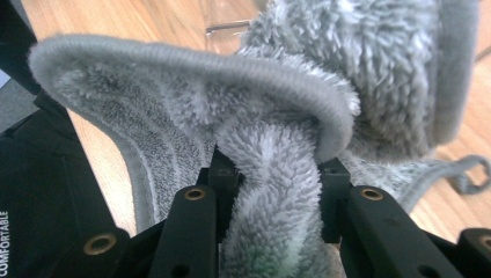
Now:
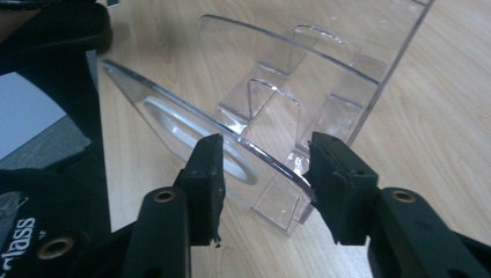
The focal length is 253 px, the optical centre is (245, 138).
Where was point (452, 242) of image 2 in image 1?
on the gripper
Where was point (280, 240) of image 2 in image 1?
hidden
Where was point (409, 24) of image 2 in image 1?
out of view
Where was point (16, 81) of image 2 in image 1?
out of view
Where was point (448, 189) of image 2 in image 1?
out of view
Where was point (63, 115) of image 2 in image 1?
[0, 84]
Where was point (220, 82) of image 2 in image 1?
out of view
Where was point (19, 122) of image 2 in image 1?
out of view
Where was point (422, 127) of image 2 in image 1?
out of view
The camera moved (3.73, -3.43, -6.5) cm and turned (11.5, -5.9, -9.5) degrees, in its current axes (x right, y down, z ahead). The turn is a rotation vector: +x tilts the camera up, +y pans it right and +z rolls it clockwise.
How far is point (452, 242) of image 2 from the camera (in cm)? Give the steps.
Same point in image 1: it moves with the camera, so can't triangulate
Depth ≈ 5.3 cm
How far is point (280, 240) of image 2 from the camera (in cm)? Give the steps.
Same point in image 1: hidden, so can't triangulate
Depth ≈ 21.8 cm
